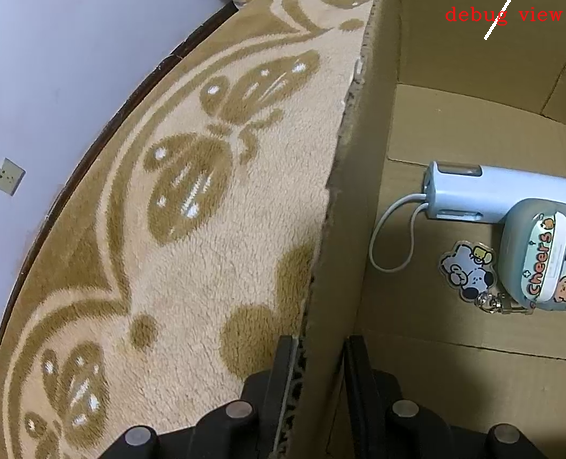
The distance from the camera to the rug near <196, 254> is 211 millimetres.
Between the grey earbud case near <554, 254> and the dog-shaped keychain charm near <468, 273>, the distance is 49 millimetres.
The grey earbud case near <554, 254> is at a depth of 110 millimetres.
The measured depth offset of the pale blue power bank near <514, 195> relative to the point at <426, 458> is 82 millimetres.
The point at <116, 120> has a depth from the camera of 957 millimetres.
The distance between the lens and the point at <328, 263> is 77 millimetres.
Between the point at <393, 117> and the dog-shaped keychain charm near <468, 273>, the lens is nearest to the dog-shaped keychain charm near <468, 273>.
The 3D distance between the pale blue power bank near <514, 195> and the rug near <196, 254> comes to 189 millimetres.
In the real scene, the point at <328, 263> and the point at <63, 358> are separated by 261 millimetres, point to point.
